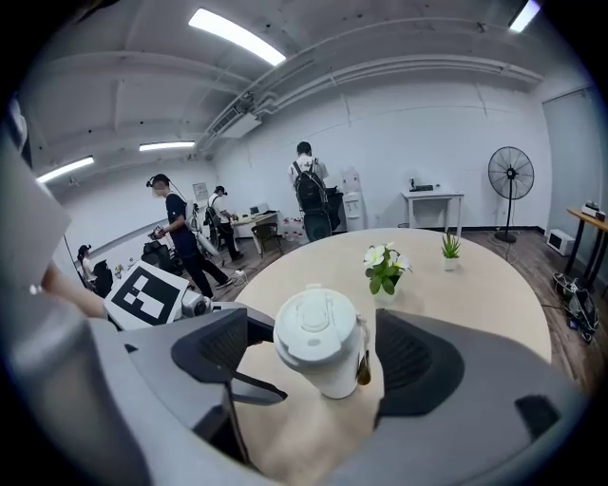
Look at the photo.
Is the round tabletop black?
No, it's light beige.
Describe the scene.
A gripper is positioned around a white lidded cup on a round, light-coloured table that also holds two small potted plants. Behind it is a white-walled room with several people, some wearing backpacks, along with desks and a standing fan. Pipes run along the ceiling among long bright lights.
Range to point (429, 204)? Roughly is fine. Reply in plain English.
Point (429, 204) sits about 1.9 m away.
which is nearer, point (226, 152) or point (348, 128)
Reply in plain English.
That would be point (348, 128).
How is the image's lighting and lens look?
The room is brightly lit by ceiling lights, and the wide fisheye view has strong distortion with dark corners.
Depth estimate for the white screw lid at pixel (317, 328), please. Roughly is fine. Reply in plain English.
I'd say 0.1 m.
